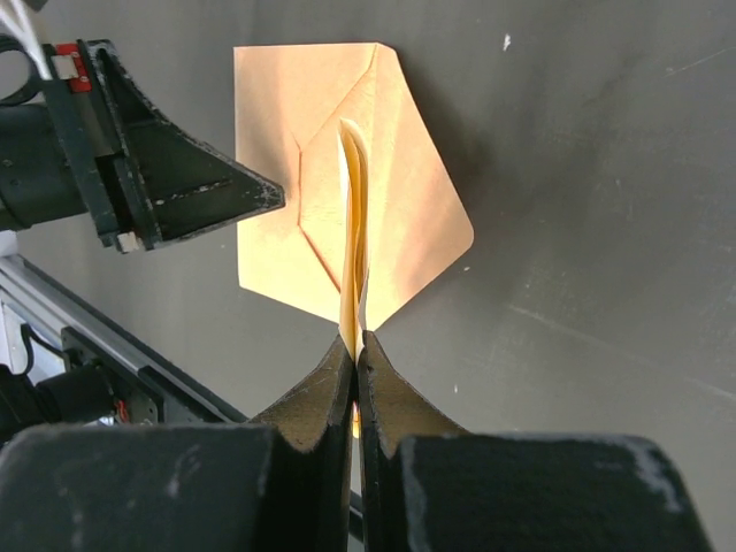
- What is the distance between the camera and the surface at (x=418, y=197) (m)?
- 0.242 m.
- Would you say the surface at (x=707, y=485) sits under 0.4 m away from the camera? (yes/no)
- Yes.
- Along the optical axis, what's the offset from the surface at (x=389, y=431) to the surface at (x=179, y=92) (m)?
- 0.257 m.
